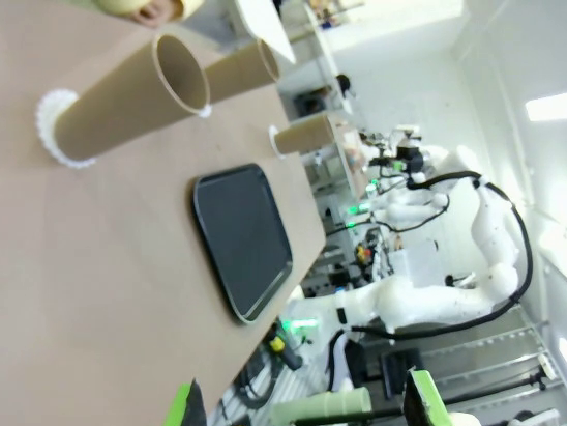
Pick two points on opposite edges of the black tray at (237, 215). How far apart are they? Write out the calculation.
Actual span ≈ 26.0 cm
Edges: (222, 172), (267, 302)
Span in the image = √((267 − 222)² + (302 − 172)²) = 138 px
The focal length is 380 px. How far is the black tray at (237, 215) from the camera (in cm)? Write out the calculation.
Distance from the camera = focal length × actual span ÷ span in the image = 380 × 26.0 ÷ 138 = 71.6 cm
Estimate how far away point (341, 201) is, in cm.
266.4
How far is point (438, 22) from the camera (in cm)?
341.9
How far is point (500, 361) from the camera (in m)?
3.919
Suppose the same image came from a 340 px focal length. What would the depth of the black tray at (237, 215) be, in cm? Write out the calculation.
Distance from the camera = focal length × actual span ÷ span in the image = 340 × 26.0 ÷ 138 = 64.1 cm
